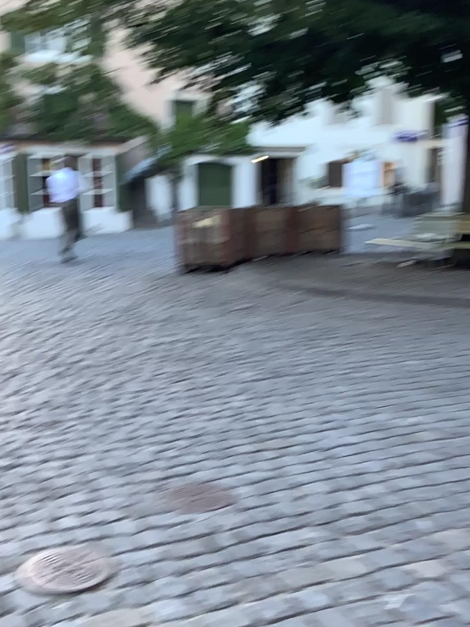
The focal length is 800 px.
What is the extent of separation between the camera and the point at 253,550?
9.30ft

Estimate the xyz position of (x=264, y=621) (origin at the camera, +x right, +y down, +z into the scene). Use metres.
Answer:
(0.09, 0.92, 2.36)

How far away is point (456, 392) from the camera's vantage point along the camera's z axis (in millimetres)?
4938

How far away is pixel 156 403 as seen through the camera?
4775 mm

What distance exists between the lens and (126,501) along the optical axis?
3.30 m

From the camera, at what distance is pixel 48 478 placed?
11.7 feet

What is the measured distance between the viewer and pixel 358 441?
4.03 m

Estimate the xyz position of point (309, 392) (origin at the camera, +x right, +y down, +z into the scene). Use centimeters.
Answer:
(46, 49, 494)

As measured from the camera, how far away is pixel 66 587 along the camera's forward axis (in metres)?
2.54

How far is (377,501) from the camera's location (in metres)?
3.27

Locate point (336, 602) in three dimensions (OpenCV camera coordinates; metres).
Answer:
(0.32, 0.90, 2.46)

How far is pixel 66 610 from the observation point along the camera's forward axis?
2.41 metres
